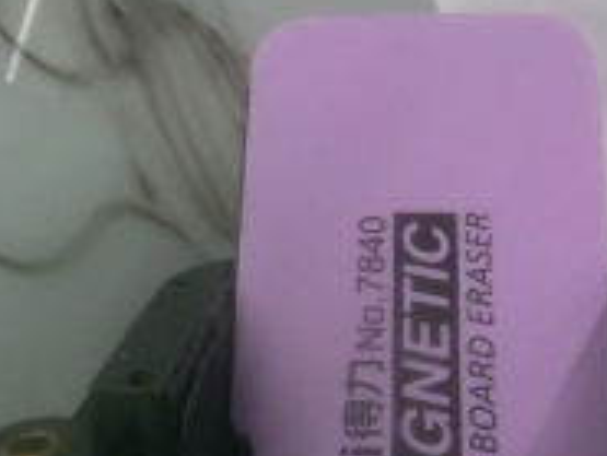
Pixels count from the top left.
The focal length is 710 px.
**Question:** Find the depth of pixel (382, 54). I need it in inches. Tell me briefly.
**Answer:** It's 3.7 inches away.

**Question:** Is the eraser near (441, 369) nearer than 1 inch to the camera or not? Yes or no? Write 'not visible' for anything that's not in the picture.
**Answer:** No.

